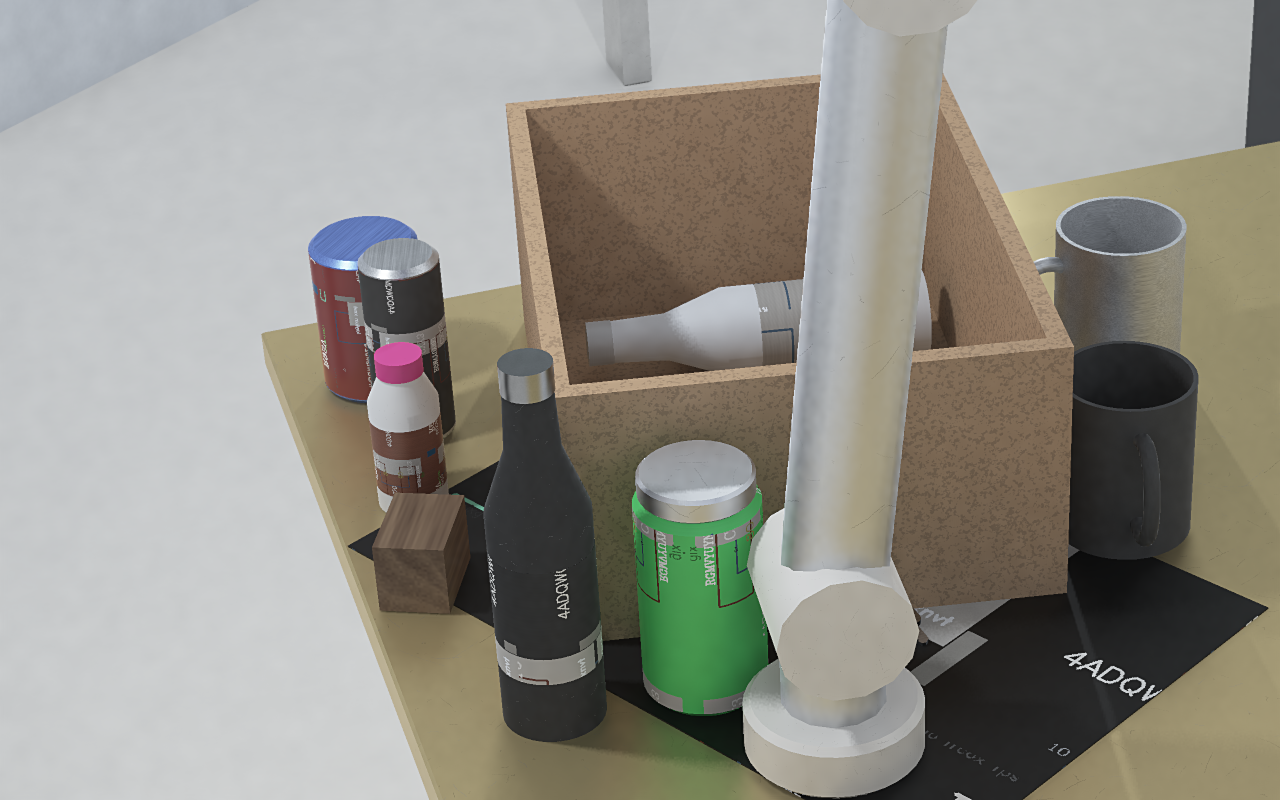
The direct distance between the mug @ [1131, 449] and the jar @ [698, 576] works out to 30 centimetres.
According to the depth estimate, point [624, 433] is 160 centimetres from the camera.
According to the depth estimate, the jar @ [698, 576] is 155 centimetres from the camera.
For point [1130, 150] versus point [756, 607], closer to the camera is point [756, 607].
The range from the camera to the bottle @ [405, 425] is 177 centimetres.
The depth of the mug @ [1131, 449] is 168 centimetres.
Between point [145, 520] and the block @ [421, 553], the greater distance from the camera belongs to point [145, 520].
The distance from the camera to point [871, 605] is 148 centimetres.
